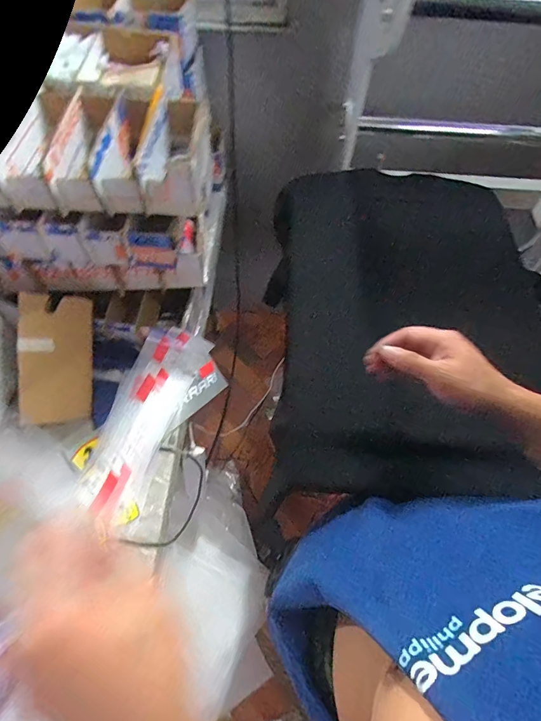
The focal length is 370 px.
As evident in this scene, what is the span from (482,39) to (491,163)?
385 mm

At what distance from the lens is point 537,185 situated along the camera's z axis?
0.954m

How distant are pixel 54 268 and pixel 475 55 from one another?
76.5 cm

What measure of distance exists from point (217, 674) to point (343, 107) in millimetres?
1085

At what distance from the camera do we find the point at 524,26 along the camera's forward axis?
489 millimetres

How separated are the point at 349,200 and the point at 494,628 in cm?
79.3

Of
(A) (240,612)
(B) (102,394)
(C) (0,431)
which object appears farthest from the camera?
(A) (240,612)

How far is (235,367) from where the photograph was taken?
1.596m

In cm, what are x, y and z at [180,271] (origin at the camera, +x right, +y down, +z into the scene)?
(-15.5, -15.3, 63.8)

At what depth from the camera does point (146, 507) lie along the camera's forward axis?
0.567m

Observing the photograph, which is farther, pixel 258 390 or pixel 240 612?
pixel 258 390

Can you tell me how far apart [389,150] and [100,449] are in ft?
2.822

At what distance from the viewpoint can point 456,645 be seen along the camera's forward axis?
185mm

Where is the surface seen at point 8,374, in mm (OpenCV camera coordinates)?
(-417, 22, 591)

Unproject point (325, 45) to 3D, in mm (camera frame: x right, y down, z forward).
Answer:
(114, -656, 772)

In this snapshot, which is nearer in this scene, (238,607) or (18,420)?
(18,420)

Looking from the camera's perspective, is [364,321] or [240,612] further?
[364,321]

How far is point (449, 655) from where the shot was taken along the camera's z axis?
0.183 m

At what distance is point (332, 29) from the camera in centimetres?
73.6

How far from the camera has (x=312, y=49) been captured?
80.5 centimetres

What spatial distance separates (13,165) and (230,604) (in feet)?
2.698

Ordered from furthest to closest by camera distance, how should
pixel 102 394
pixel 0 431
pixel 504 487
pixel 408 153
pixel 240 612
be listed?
1. pixel 408 153
2. pixel 240 612
3. pixel 102 394
4. pixel 0 431
5. pixel 504 487

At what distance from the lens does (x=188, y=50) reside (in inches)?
27.25
